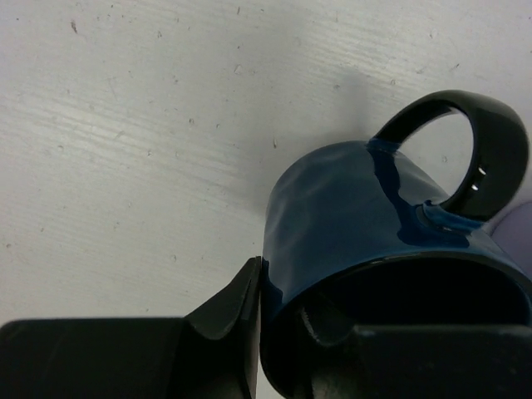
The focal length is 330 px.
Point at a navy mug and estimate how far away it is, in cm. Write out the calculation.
Pixel: (364, 232)
Edge pixels: (263, 273), (509, 200)
Apparent size = √((509 - 263)² + (273 - 200)²) = 257 px
True size ≈ 7.3 cm
Depth = focal length × true size / apparent size = 330 × 7.3 / 257 = 9.4 cm
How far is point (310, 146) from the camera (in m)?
0.171
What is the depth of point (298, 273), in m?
0.092
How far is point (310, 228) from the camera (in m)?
0.103
